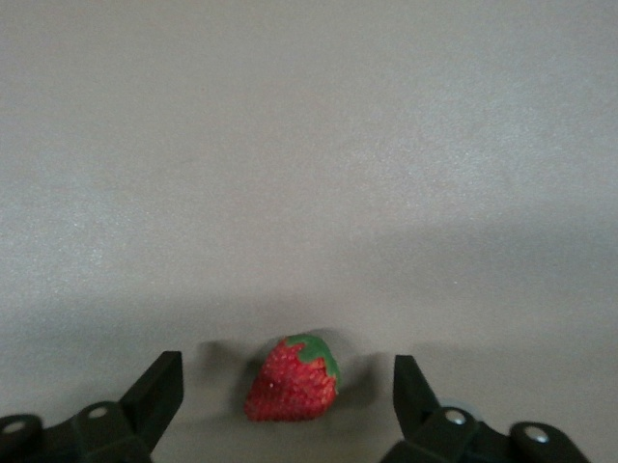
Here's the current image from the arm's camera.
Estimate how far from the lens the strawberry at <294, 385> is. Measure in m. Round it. It's 0.14 meters away.
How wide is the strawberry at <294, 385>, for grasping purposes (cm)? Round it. Just about 3 centimeters.
